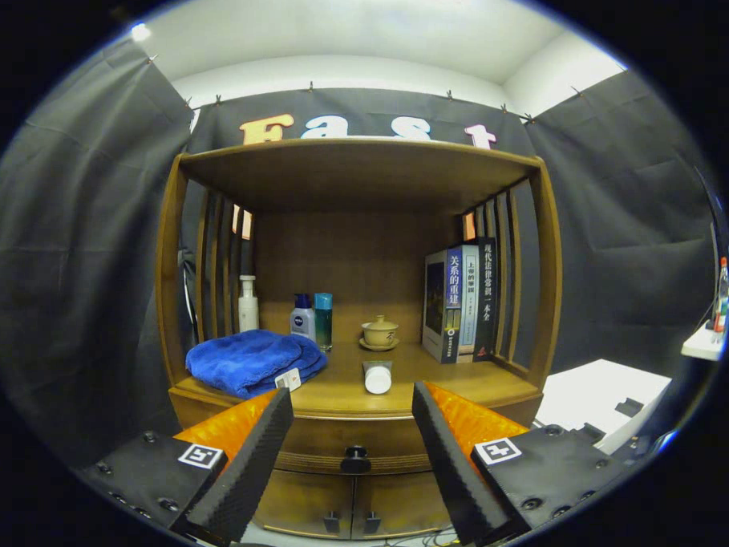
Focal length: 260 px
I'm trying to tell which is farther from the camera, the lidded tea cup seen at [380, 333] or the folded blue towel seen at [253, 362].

the lidded tea cup

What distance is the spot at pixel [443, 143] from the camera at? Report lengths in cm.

32 centimeters

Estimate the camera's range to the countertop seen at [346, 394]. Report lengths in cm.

36 centimeters

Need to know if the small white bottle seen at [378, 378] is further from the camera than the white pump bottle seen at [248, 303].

no

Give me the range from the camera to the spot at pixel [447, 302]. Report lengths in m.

0.49 meters

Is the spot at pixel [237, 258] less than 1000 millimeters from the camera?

yes

